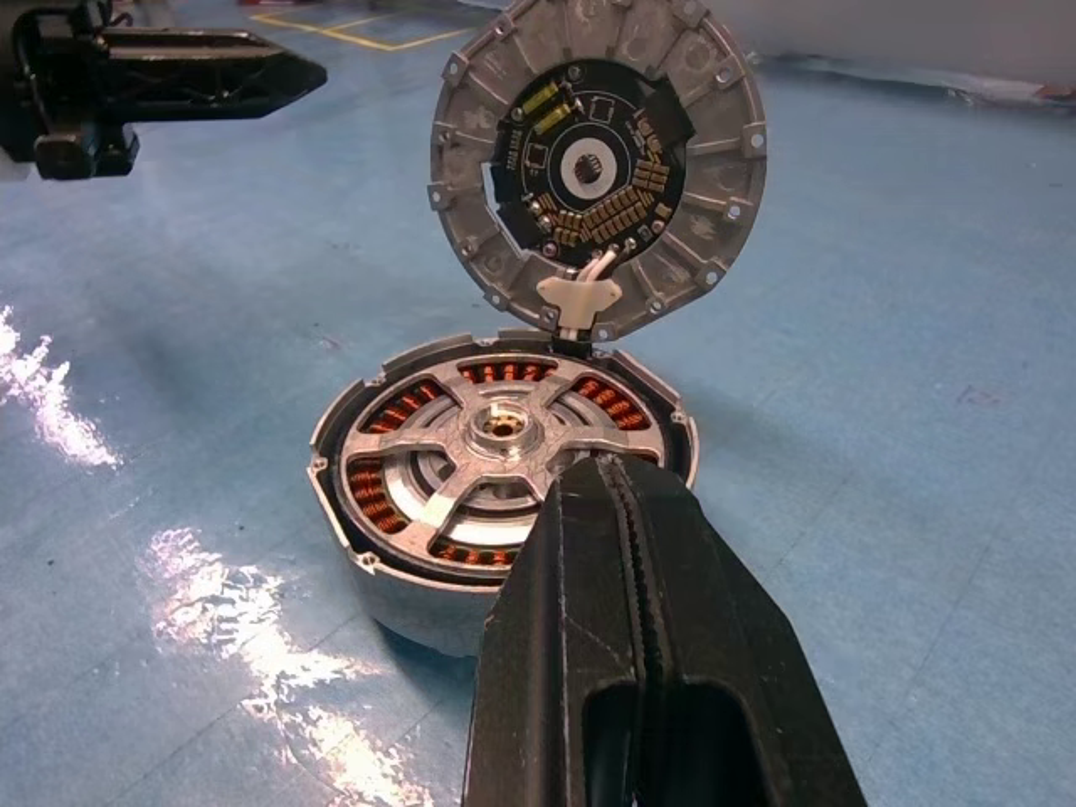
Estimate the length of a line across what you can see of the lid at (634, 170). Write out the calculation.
Physical span ~ 8.6 cm
Opposite edges: (432, 170), (764, 170)
Apparent span = 764 - 432 = 332 px
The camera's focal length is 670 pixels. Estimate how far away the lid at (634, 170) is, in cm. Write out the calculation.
Distance from the camera = focal length * physical span / apparent span = 670 * 8.6 / 332 = 17.4 cm
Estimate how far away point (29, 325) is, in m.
0.264
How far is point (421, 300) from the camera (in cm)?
26.7
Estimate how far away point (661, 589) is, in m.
0.067
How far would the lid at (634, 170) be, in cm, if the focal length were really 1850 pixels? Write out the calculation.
Distance from the camera = focal length * physical span / apparent span = 1850 * 8.6 / 332 = 47.9 cm
